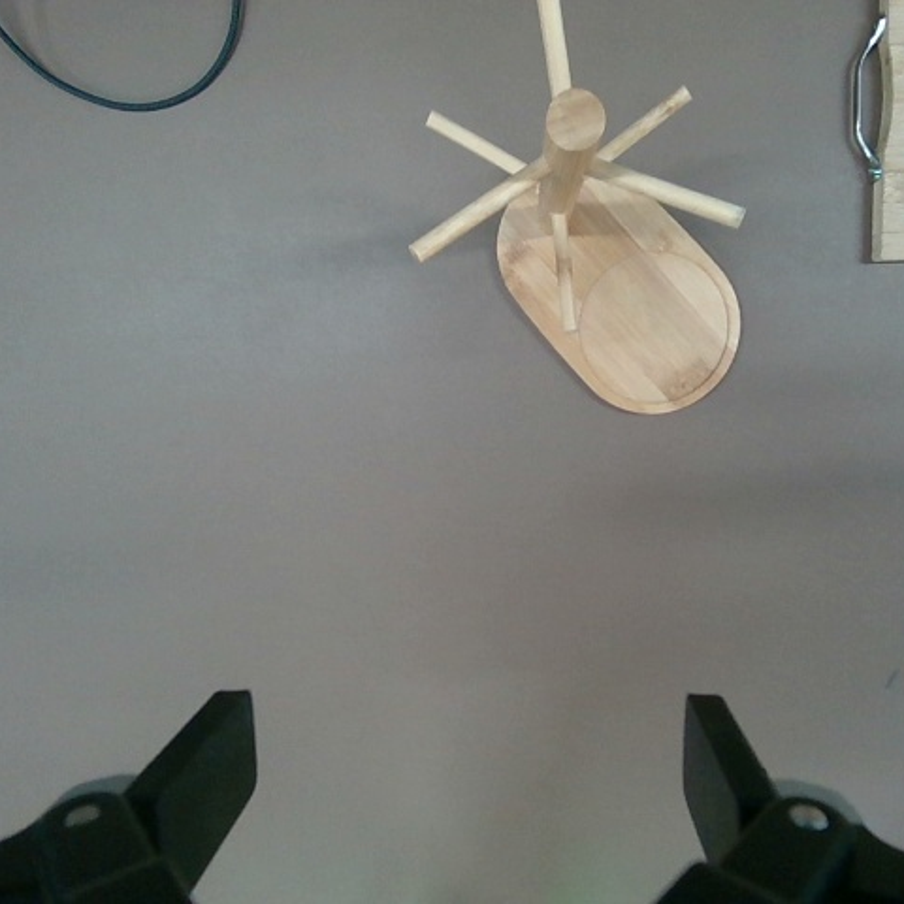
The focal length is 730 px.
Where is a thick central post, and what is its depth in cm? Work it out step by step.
Location: (577, 113)
Opposite edges: (545, 149), (594, 154)
Apparent size = √((594 - 545)² + (154 - 149)²) = 49 px
Actual size ≈ 2.1 cm
Distance from the camera = focal length × actual size / apparent size = 730 × 2.1 / 49 = 31.3 cm
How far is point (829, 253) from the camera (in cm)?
57.8
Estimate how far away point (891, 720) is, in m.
0.65
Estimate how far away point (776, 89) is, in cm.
55.7
